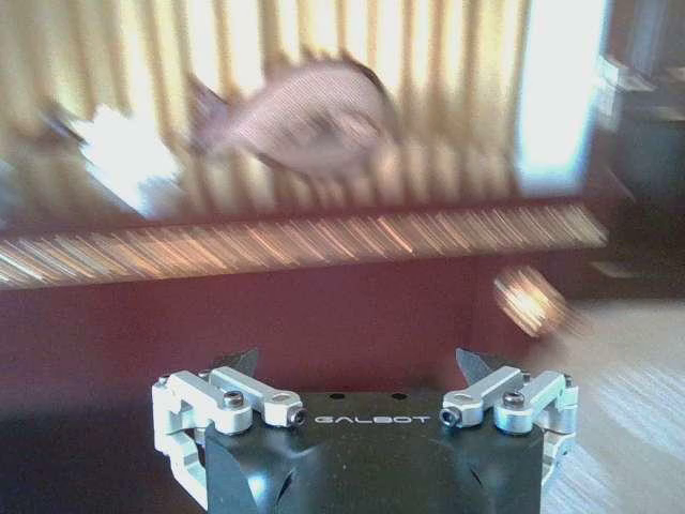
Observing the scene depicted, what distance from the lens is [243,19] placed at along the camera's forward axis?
2.029 meters

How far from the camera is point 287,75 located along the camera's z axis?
1.683 metres

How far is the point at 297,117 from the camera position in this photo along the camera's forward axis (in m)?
1.728

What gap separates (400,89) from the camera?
2288 millimetres
